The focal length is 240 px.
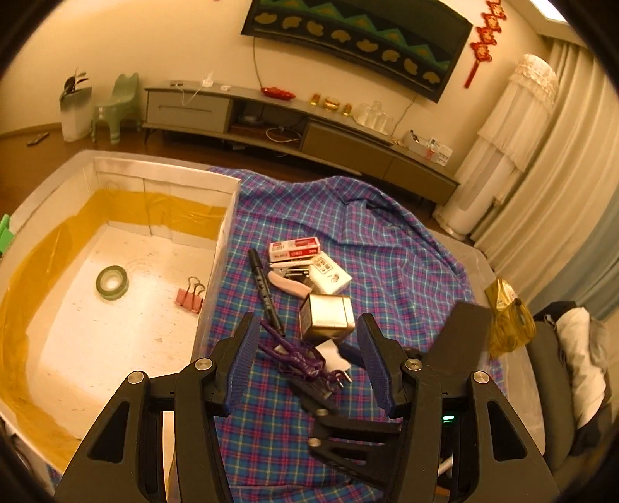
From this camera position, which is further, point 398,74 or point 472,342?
point 398,74

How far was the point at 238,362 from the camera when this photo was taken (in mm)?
83

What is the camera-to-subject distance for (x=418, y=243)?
48.1 cm

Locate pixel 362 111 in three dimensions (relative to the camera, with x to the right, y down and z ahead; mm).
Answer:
(380, -980, 1371)

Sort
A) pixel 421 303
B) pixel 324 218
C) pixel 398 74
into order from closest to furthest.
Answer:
1. pixel 421 303
2. pixel 324 218
3. pixel 398 74

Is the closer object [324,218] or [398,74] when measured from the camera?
[324,218]

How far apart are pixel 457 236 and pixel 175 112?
7.410 feet

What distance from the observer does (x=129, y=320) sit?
210 millimetres

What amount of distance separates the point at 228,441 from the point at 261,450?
0.110 ft

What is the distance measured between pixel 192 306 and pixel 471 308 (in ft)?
0.868

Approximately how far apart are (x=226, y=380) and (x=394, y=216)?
20.16 inches

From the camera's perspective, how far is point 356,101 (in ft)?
4.606

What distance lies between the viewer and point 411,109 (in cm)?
140.1

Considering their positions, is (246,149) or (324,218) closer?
(324,218)

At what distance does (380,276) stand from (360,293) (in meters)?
0.068

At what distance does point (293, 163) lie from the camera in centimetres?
157.8

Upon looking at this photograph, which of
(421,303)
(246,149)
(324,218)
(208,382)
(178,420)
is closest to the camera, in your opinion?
(178,420)

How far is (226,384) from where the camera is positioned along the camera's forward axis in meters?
0.071

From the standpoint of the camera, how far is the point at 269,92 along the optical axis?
1.229 metres

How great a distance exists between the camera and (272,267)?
0.303m

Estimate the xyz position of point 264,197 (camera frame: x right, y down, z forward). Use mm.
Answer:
(-73, -104, 413)

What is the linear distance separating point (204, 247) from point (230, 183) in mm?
112

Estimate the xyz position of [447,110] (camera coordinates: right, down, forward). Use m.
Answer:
(1.094, -1.131, 1.358)
